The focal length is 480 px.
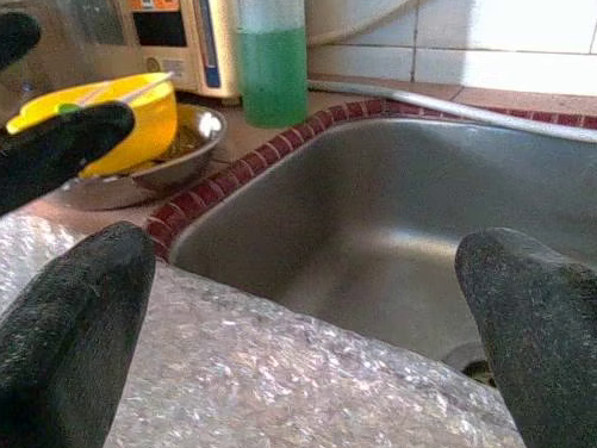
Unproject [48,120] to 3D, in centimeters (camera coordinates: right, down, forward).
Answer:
(-10.0, -4.1, 18.5)

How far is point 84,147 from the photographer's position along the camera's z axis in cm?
20.0

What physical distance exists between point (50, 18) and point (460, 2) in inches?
15.94

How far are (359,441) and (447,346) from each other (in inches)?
11.93

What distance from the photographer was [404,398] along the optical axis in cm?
14.6

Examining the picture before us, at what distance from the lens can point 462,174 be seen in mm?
467

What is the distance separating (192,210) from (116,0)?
27.0cm

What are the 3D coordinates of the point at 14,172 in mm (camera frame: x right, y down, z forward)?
(-109, -20, 178)

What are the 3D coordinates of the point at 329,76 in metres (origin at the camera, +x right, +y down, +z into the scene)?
(0.036, -0.177, 0.577)

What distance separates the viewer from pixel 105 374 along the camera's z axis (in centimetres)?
7.3

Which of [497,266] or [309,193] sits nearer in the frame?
[497,266]

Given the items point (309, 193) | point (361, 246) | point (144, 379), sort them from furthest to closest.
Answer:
point (361, 246) > point (309, 193) > point (144, 379)

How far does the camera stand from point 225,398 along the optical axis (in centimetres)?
15.2

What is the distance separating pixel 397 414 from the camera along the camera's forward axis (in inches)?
5.60

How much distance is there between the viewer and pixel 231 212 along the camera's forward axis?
0.36 meters

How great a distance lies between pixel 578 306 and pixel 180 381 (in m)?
0.13

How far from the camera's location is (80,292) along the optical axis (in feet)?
0.23

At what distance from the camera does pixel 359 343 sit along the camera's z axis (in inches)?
6.59

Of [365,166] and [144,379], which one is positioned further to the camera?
[365,166]

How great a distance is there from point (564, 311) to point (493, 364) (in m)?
0.02

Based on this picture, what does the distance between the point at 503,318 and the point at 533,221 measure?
411 millimetres

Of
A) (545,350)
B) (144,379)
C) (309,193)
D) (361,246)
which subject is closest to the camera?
(545,350)

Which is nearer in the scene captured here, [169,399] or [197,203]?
[169,399]
